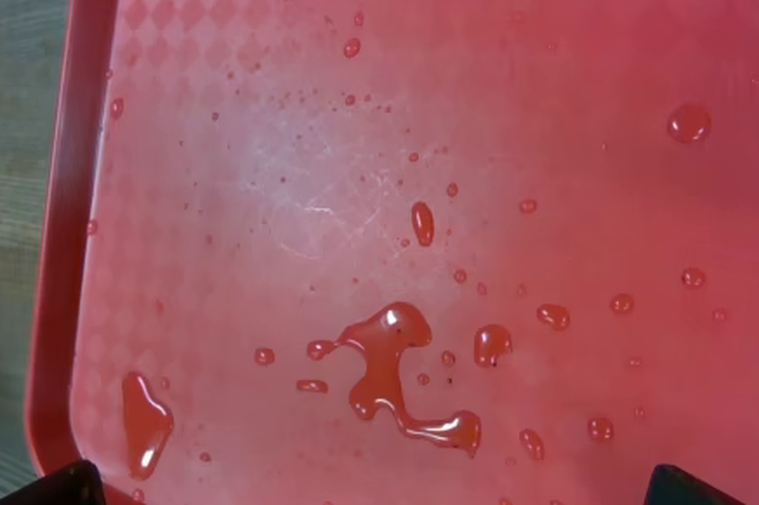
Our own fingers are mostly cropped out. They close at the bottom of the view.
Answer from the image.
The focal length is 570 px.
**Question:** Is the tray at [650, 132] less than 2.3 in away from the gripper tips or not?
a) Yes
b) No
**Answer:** b

